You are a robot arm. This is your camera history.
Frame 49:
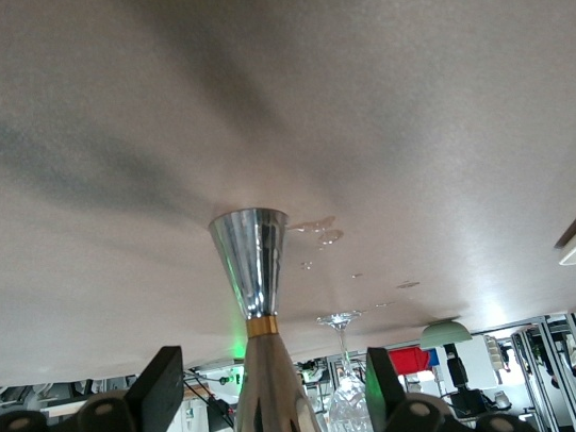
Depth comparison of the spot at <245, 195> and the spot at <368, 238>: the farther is the spot at <368, 238>.
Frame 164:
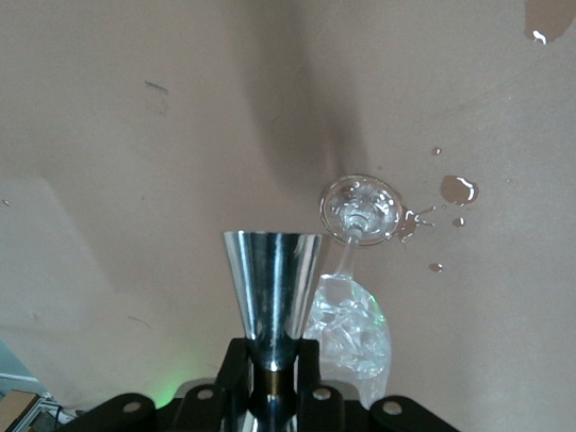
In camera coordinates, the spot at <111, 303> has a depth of 53.7 centimetres.
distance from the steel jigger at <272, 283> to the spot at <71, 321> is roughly 56.5 centimetres
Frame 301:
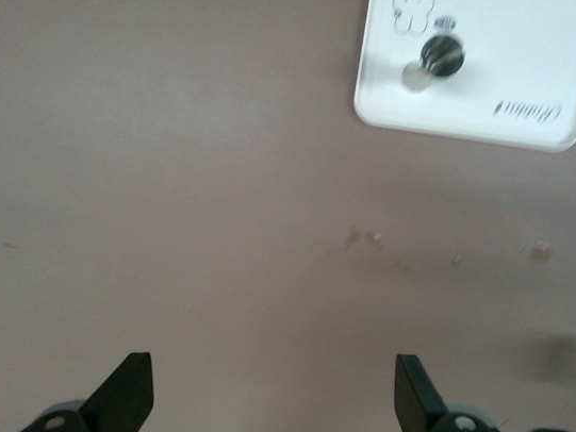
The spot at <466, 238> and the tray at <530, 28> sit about 28.9 centimetres from each other.
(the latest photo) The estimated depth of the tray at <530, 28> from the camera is 52.8 centimetres.
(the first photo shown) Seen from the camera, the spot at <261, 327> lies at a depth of 18.6 centimetres.
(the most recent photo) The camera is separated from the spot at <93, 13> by 56.5 centimetres.
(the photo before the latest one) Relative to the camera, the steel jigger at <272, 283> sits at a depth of 13.4 centimetres.
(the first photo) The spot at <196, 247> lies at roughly 23.1 centimetres from the camera.
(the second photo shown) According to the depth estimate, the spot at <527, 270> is 33.2 centimetres from the camera.
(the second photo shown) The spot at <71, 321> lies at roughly 59.2 centimetres from the camera.
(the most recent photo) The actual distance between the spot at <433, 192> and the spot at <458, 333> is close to 21.7 centimetres.
